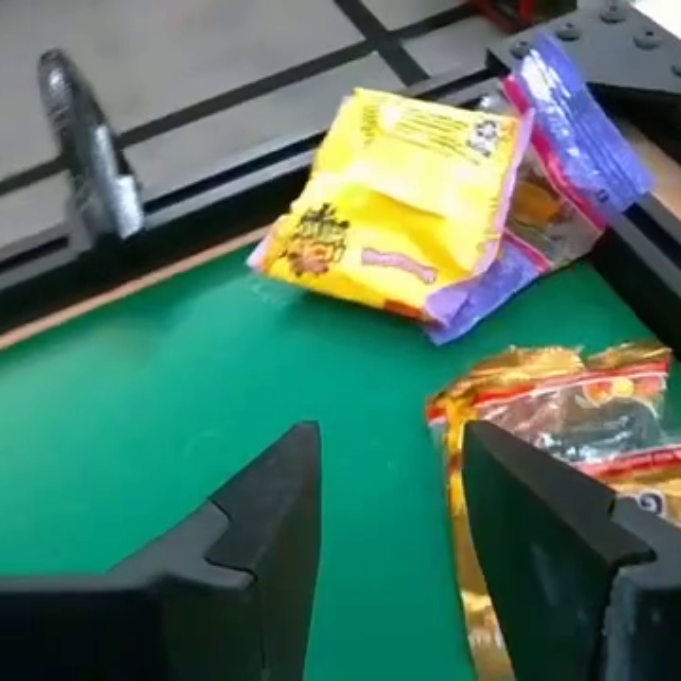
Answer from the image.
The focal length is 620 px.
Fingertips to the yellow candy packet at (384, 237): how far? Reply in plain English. Straight-line range from the fingertips to the yellow candy packet at (384, 237): 9.7 centimeters.
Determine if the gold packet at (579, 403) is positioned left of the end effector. no
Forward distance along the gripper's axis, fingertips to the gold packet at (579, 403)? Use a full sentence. The fingertips would draw level with the gold packet at (579, 403) after a forward move of 5.2 centimeters.
